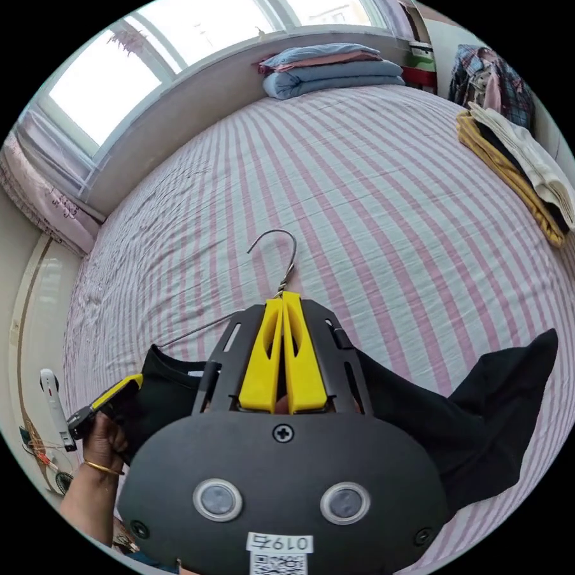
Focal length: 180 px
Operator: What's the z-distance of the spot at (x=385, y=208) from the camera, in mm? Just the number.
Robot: 218
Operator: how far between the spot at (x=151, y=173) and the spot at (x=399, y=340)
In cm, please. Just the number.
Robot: 159.2
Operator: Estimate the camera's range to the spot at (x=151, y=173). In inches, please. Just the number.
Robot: 35.7
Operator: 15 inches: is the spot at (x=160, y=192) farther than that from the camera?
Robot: yep
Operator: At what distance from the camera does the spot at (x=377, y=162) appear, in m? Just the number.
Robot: 0.257
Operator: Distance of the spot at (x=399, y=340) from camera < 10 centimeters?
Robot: nope
